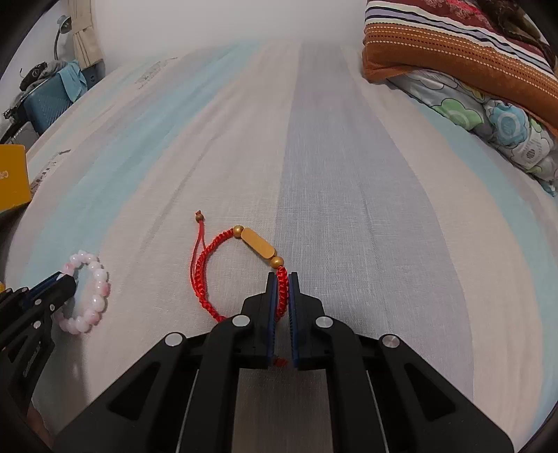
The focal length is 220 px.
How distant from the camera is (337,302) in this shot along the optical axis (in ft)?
0.397

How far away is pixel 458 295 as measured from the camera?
11.9 cm

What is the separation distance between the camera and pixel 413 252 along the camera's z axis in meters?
0.143

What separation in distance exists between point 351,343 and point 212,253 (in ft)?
0.349

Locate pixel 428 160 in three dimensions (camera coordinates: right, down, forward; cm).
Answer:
(19.1, -8.8, 22.9)

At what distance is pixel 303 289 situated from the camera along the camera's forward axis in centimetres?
12.6

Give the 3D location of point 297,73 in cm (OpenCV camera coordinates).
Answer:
(3.1, -37.4, 42.5)

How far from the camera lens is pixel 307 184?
18.5cm

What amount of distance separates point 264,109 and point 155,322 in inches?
11.97

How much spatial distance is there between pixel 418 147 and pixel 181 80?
1.879 ft

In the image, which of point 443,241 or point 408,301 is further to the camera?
point 443,241

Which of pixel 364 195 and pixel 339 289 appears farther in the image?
pixel 364 195

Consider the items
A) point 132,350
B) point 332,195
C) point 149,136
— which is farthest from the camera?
point 149,136

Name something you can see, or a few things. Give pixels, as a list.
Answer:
- red bracelet (244,272)

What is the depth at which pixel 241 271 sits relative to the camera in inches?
5.15

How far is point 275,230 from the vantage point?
0.153 metres

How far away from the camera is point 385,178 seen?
19.7 cm

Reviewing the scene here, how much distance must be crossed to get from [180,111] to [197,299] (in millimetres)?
324
